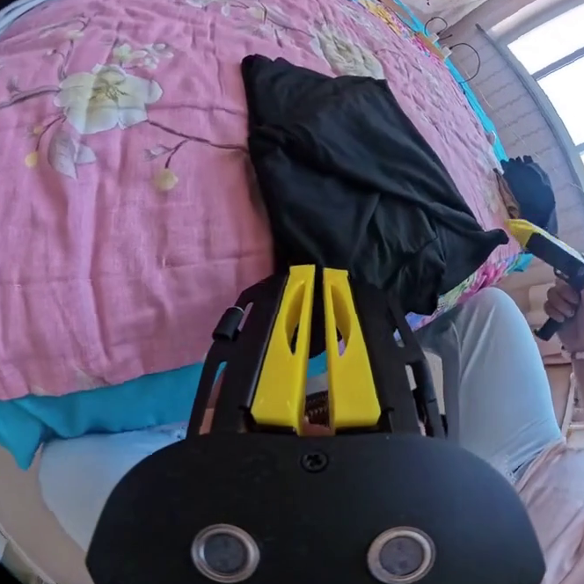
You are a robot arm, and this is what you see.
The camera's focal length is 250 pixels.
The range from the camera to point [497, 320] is 39.0 centimetres.
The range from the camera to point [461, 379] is 38.6 centimetres.
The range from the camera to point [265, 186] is 19.6 centimetres.
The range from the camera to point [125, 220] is 15.3 centimetres.
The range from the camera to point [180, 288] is 17.0 centimetres.
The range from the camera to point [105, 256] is 14.5 centimetres.
